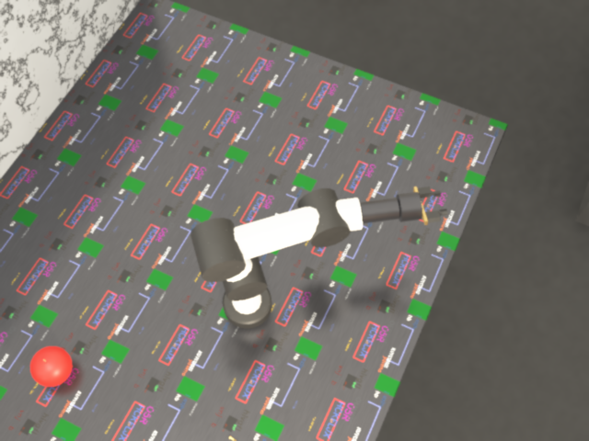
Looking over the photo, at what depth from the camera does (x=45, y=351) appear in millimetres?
1423

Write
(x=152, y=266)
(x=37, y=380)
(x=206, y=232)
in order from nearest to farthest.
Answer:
1. (x=206, y=232)
2. (x=37, y=380)
3. (x=152, y=266)

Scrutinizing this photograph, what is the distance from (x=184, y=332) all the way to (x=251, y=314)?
0.15 meters

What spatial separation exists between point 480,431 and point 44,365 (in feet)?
4.02

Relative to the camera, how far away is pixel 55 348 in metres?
1.43

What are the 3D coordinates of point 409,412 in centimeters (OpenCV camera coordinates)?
(32.9, 55.3, 202.3)

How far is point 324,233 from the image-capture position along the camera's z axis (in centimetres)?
132.9

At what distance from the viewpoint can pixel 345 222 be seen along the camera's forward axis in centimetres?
134.0

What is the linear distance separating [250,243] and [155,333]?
39.1 cm

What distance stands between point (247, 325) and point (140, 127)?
0.60 meters

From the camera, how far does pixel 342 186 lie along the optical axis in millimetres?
1675

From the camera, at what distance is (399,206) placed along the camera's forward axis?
1.36 metres

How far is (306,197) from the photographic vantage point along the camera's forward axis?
1356 millimetres

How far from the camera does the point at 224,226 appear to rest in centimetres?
124.3

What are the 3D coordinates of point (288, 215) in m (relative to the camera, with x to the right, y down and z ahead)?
(-0.011, -0.009, 1.315)

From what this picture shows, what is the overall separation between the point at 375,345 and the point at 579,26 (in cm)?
181.1

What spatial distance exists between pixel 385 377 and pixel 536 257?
39.17 inches

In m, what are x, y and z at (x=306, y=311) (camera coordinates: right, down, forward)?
(0.027, 0.199, 1.531)

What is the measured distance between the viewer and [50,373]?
4.607 feet

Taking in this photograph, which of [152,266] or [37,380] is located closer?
[37,380]

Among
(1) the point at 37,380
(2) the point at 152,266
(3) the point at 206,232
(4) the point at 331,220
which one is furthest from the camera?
(2) the point at 152,266

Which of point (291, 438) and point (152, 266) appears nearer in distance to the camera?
point (291, 438)

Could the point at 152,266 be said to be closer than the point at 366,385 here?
No
